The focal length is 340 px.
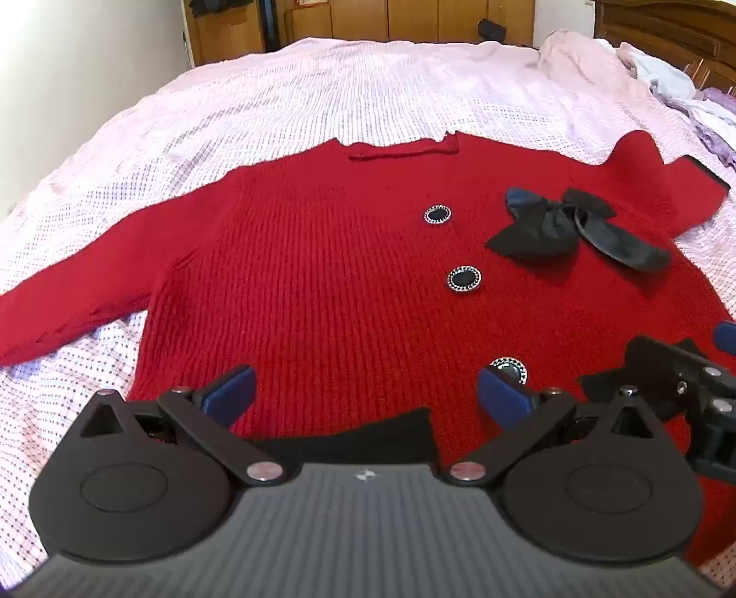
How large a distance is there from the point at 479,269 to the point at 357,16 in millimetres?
2635

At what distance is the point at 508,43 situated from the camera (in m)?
1.958

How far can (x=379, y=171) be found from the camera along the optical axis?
0.330 meters

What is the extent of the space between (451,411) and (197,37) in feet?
11.987

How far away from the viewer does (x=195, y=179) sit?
0.346m

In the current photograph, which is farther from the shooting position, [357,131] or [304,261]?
[357,131]

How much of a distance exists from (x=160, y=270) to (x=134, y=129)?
1.961ft

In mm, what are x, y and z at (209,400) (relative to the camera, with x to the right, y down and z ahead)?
(-50, 35, 97)

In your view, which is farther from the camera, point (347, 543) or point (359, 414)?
point (359, 414)

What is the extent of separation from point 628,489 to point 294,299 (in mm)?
197

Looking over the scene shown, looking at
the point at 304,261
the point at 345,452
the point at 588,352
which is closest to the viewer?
the point at 345,452

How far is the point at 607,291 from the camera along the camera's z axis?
198mm

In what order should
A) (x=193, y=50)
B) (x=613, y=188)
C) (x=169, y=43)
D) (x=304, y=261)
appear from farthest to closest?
(x=193, y=50) → (x=169, y=43) → (x=613, y=188) → (x=304, y=261)

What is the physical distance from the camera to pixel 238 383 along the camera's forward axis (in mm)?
119

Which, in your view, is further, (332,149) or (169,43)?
(169,43)

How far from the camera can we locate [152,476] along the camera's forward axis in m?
0.051

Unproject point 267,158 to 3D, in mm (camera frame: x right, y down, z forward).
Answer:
(-118, -157, 373)

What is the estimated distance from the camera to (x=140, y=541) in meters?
0.035

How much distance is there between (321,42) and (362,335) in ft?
4.282

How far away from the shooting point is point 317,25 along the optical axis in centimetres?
205.4

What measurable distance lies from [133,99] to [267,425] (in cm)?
276.9

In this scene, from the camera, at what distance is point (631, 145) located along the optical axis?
25.6 cm

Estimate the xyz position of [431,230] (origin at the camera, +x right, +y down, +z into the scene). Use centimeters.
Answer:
(4.8, -4.5, 25.2)
